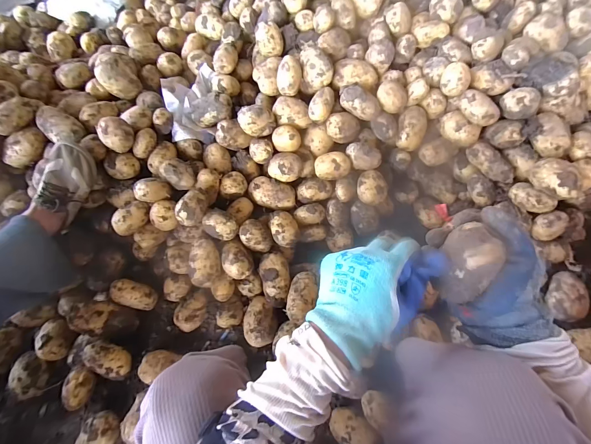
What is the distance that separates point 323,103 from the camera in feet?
2.477

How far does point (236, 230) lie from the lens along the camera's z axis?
29.36 inches

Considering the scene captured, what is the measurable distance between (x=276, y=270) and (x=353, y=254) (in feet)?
1.546

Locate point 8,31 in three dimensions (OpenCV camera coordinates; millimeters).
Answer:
(-1036, -685, 1104)

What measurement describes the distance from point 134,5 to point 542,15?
143.2 cm

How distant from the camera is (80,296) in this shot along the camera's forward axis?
794 millimetres

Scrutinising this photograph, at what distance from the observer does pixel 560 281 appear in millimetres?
715

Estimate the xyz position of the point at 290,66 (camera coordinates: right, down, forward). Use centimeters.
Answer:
(-1.1, -38.4, 75.7)

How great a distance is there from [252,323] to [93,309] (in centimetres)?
36.7

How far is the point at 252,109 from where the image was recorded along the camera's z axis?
747mm

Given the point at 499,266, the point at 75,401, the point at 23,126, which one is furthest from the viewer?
the point at 23,126

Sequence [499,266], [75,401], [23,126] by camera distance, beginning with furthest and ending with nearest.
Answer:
[23,126] → [75,401] → [499,266]

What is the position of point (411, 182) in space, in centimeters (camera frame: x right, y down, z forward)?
(32.6, -11.2, 86.1)

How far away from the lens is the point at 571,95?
27.93 inches

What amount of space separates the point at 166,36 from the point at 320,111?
2.063ft

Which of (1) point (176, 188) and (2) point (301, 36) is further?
(2) point (301, 36)

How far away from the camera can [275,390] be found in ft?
0.850

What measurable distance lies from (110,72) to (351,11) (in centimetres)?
65.9

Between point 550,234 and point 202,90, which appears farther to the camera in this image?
point 202,90

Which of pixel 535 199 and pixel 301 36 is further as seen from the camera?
pixel 301 36

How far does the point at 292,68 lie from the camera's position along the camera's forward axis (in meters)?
0.759

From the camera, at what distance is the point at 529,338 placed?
284mm

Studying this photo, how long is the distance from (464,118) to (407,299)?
650 millimetres
